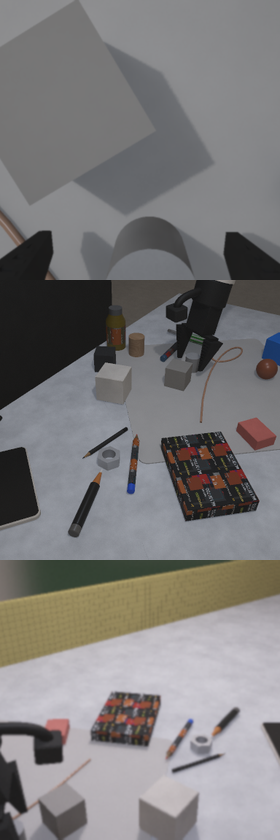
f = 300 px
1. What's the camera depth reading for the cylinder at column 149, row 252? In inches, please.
About 3.8 inches
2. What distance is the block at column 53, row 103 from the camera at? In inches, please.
About 3.3 inches
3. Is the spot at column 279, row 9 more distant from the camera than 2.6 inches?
Yes
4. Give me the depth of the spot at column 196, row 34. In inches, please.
About 4.8 inches
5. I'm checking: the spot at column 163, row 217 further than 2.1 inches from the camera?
Yes
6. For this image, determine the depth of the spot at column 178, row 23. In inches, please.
About 4.8 inches
